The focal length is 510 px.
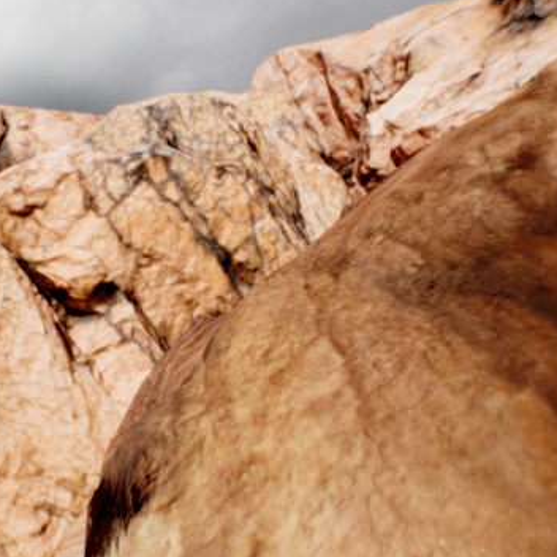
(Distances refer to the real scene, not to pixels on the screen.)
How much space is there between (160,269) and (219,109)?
43.4ft

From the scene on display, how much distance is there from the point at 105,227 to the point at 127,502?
90.4 ft

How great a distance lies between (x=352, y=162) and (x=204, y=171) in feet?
57.2

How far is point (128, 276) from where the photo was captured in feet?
93.6

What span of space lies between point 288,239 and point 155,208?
9.66m

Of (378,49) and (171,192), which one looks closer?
(171,192)

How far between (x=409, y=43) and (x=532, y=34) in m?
8.91

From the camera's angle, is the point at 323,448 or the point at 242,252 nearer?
the point at 323,448

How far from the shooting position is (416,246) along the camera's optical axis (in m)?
4.55

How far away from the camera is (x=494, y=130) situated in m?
4.93

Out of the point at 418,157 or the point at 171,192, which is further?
the point at 171,192

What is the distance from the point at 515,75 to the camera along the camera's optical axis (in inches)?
1041

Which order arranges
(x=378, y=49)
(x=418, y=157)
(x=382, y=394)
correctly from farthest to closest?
(x=378, y=49)
(x=418, y=157)
(x=382, y=394)

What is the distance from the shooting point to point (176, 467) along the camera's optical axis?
2.76 m

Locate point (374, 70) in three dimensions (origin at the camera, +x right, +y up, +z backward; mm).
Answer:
(7097, 16262, -40579)

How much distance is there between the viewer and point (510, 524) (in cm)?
214

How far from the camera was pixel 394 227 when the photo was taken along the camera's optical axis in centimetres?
488

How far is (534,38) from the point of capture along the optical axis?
3098cm

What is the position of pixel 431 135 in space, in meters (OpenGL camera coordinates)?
(7.33, 7.20, -26.63)

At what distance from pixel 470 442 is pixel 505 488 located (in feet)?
0.79

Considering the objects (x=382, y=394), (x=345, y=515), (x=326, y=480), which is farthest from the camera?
(x=382, y=394)

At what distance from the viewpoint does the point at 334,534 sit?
2.25 metres

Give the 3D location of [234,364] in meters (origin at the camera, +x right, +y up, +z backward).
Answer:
(-0.32, -0.58, -3.47)
